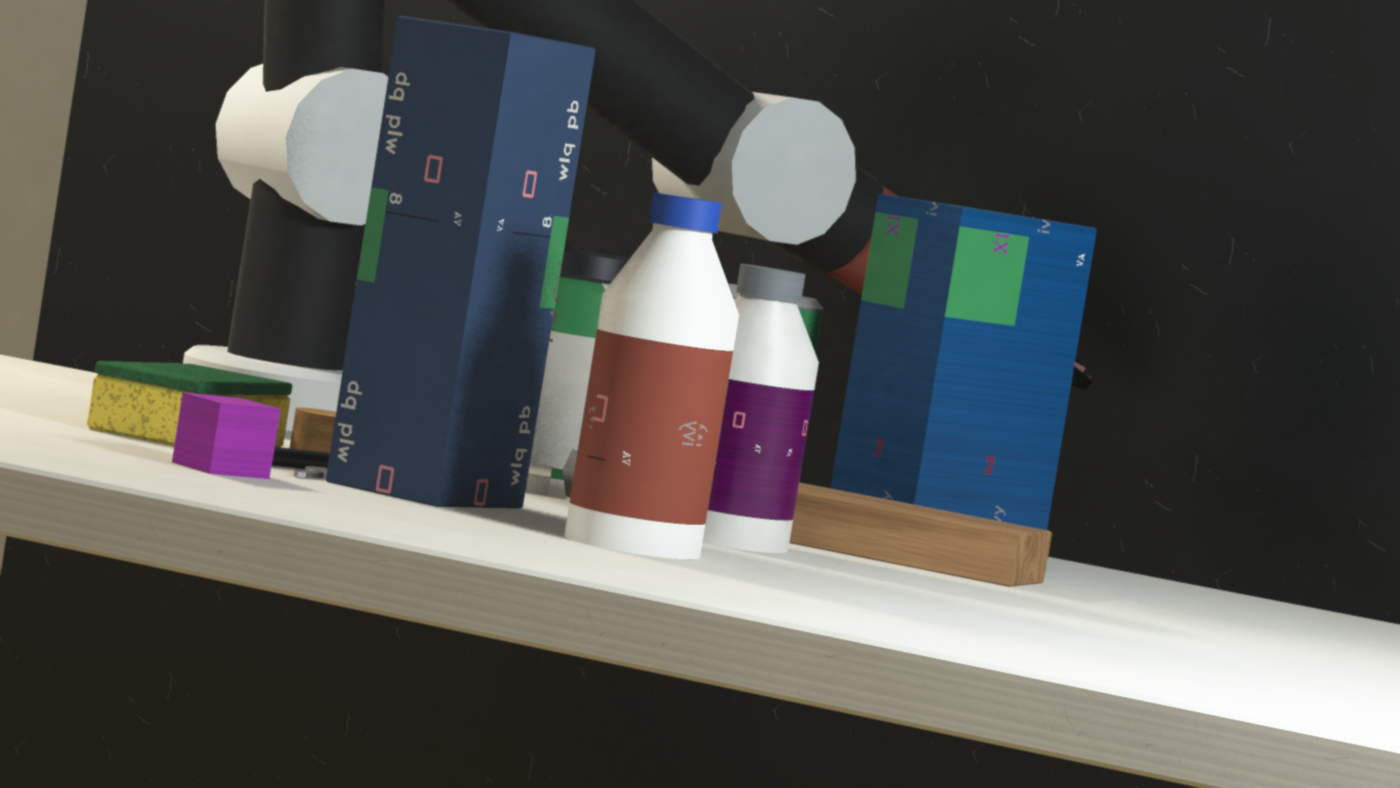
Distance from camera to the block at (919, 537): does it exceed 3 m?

No

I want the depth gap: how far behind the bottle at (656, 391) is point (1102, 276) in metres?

Roughly 0.66 m

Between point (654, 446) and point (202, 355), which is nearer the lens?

Point (654, 446)

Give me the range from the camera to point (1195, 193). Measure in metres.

Roughly 2.41 m

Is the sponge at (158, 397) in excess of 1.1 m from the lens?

Yes

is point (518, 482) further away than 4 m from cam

No

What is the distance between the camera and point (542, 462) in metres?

Roughly 2.08 m

